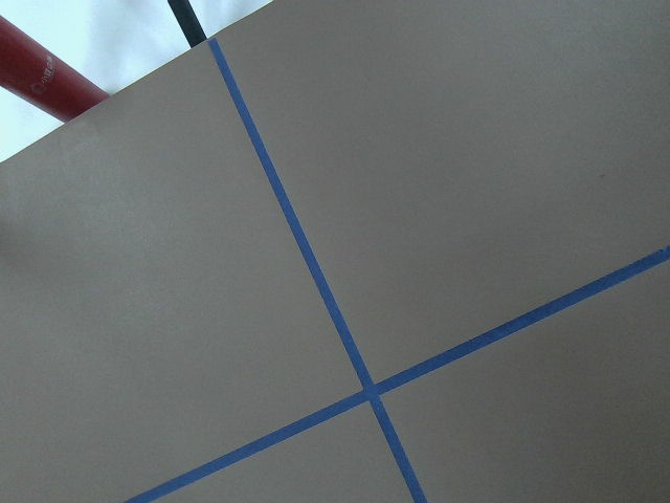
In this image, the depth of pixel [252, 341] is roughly 453 mm.
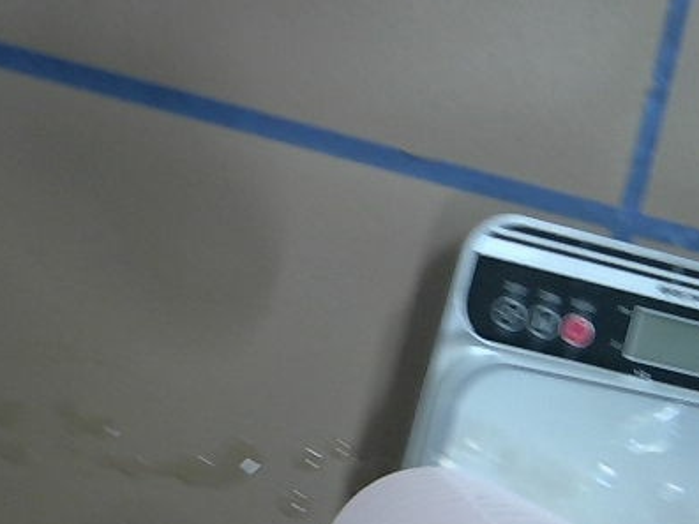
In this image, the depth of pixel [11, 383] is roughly 308 mm.
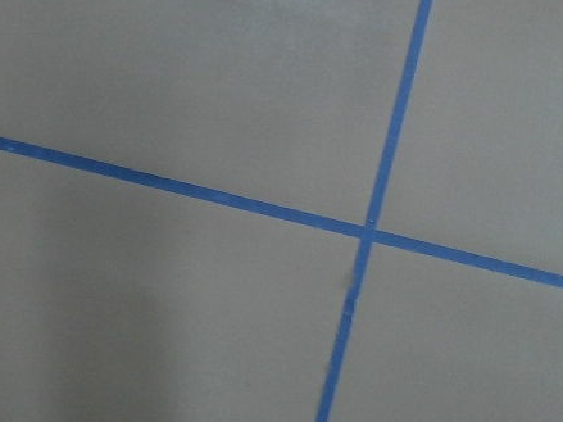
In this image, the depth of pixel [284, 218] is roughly 472 mm.
